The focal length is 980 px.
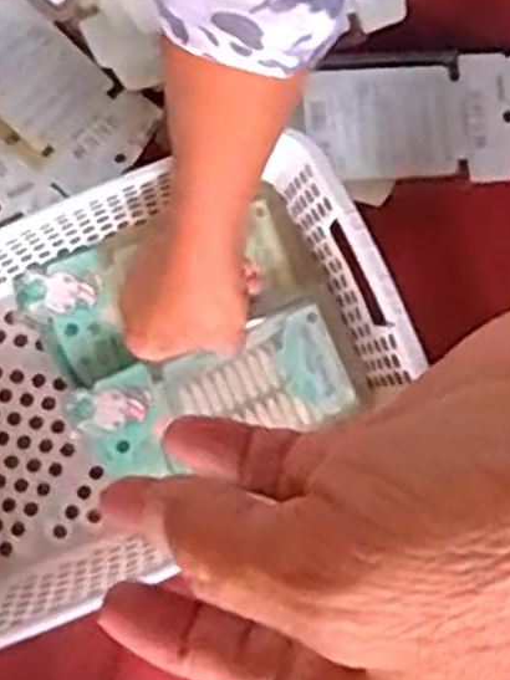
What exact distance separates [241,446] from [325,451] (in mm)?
20

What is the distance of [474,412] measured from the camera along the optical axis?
16.5 centimetres

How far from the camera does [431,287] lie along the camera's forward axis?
0.65m

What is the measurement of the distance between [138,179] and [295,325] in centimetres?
13.3

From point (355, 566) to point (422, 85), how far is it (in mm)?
513

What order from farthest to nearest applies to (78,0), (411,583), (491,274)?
1. (491,274)
2. (78,0)
3. (411,583)

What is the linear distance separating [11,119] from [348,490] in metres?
0.50

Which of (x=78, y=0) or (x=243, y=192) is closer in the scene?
(x=243, y=192)

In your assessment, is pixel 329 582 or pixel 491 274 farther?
pixel 491 274

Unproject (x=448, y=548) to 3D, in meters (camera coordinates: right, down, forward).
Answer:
(0.028, 0.030, 0.151)

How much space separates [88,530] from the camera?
24.10 inches

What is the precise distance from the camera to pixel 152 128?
61.1 cm

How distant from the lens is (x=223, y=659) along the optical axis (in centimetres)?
23.5

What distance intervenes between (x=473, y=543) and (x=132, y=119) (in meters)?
0.51

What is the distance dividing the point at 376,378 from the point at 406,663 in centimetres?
45.1

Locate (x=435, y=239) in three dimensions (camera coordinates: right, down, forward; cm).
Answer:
(11.9, -6.7, 64.2)

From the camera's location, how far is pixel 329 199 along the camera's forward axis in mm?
541

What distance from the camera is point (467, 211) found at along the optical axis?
64.3 centimetres

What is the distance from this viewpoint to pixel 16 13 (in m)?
0.61

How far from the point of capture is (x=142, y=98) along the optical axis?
0.62 meters

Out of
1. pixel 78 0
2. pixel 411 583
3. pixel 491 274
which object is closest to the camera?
pixel 411 583

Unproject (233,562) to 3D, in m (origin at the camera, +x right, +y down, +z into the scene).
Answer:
(-0.004, 0.037, 0.170)

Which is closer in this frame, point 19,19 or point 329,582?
point 329,582
